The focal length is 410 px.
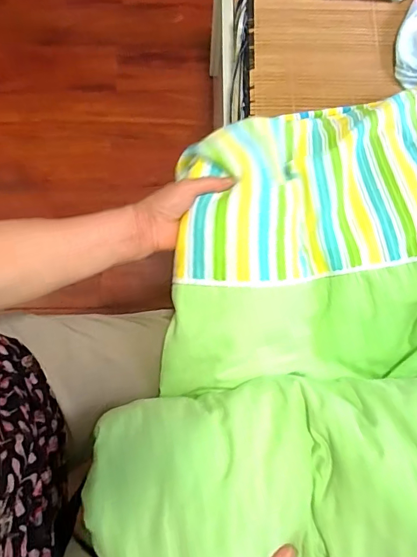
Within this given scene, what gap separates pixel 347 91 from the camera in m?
0.627

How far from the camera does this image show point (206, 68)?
3.363 ft

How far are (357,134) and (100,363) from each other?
43.8 cm

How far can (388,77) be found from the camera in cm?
63.1

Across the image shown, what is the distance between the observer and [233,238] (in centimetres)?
44.3

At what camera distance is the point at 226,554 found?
382 mm

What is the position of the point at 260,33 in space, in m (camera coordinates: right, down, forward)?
(0.087, -0.410, 0.629)

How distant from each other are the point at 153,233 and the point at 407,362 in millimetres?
330

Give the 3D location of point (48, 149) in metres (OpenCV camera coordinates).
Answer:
(-0.422, -0.340, 1.023)

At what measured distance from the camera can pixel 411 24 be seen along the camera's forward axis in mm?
620

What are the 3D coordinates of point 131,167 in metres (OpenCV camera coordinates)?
(-0.212, -0.304, 1.072)

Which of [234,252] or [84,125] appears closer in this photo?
[234,252]

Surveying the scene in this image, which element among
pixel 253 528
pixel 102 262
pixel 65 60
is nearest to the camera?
pixel 253 528

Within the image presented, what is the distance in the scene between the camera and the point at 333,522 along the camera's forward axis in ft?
1.300

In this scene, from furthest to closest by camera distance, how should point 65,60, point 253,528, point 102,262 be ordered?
point 65,60 → point 102,262 → point 253,528

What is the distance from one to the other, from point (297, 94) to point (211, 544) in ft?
1.929

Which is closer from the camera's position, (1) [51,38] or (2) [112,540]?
(2) [112,540]

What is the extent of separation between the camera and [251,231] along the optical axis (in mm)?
442

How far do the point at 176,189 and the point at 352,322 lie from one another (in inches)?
10.29

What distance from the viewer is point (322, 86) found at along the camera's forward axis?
62.4 centimetres

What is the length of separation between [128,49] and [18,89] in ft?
1.003

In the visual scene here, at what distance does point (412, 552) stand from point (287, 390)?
151 mm

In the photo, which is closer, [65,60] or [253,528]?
[253,528]
